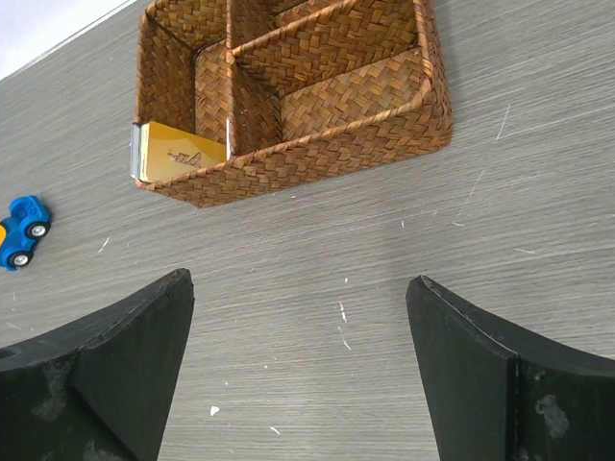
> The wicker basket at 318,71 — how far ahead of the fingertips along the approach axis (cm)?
About 26.1cm.
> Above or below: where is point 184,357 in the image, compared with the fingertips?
Below.
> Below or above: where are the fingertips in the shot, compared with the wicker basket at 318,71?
Below.
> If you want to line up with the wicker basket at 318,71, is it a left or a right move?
Right.
